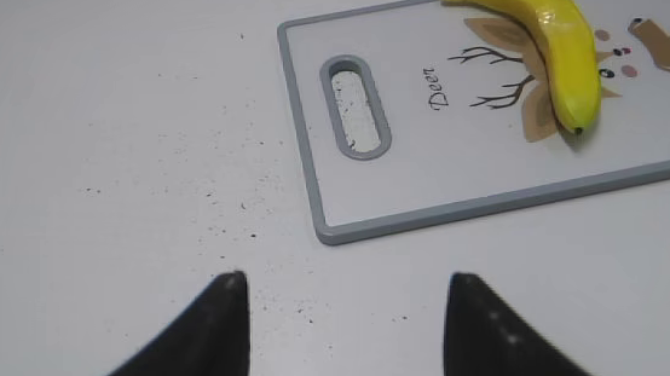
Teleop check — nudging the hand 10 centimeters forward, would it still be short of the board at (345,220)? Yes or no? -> yes
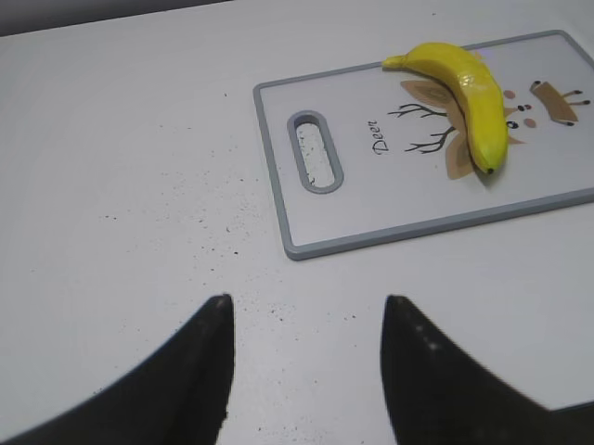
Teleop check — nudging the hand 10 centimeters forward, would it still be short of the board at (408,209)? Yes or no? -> yes
